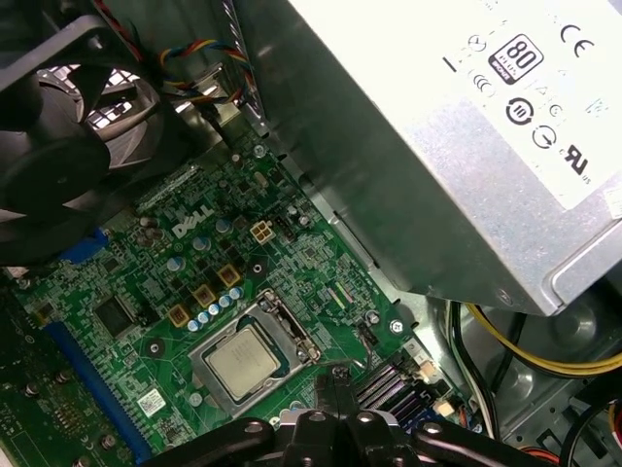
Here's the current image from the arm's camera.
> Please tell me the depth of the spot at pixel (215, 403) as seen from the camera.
0.216 m.
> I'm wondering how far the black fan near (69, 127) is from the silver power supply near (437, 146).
0.115 m.
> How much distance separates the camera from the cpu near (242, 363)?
0.215 m.
